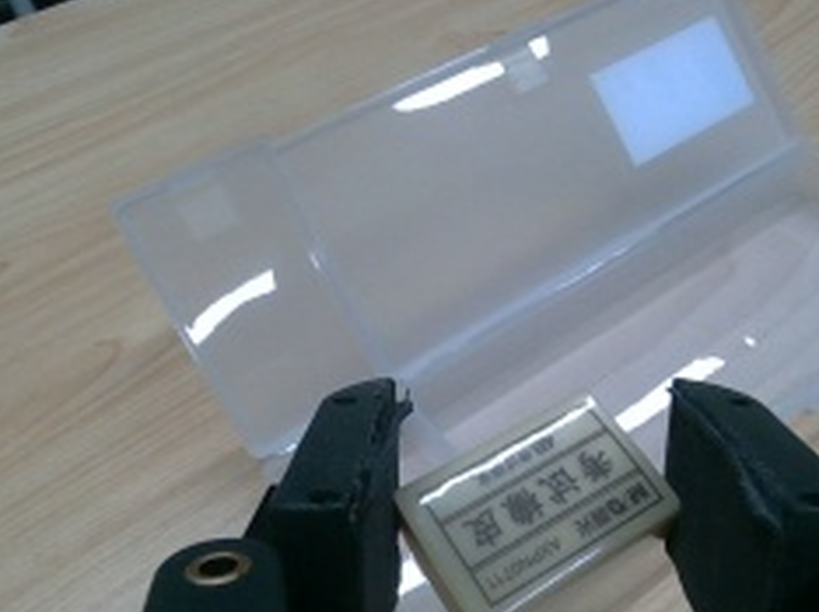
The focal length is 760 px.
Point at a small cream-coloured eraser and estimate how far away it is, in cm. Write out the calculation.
Location: (554, 494)
Endpoints: (429, 575), (632, 444)
Size in pixels = sqrt((632 - 429)^2 + (575 - 444)^2) = 242 px
Real size: about 3.0 cm
Depth = focal length * real size / size in pixels = 760 * 3.0 / 242 = 9.4 cm
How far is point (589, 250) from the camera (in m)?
0.237
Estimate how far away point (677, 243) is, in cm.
25.3
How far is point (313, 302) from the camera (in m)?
0.201
